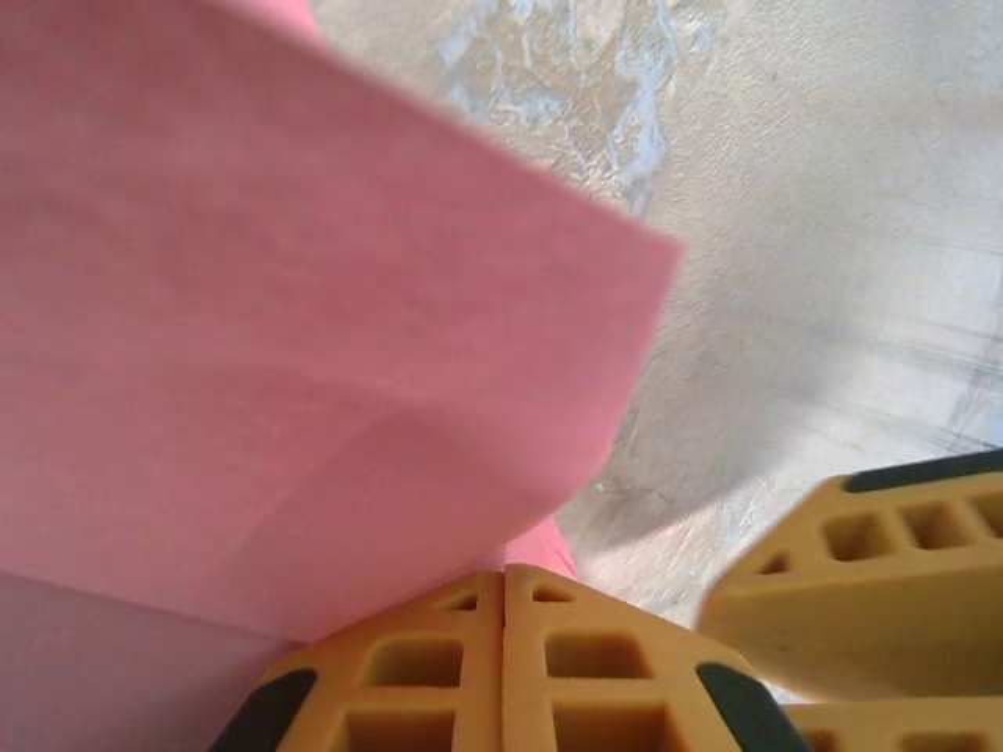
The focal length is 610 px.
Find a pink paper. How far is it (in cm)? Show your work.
Position in the image: (322, 348)
Opposite edges: (224, 623), (354, 74)
Size in pixels = sqrt((354 - 224)^2 + (623 - 74)^2) = 564 px
Real size: about 5.5 cm
Depth = focal length * real size / size in pixels = 610 * 5.5 / 564 = 5.9 cm
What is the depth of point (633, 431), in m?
0.108
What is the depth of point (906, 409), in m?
0.257
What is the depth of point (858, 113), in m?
0.131
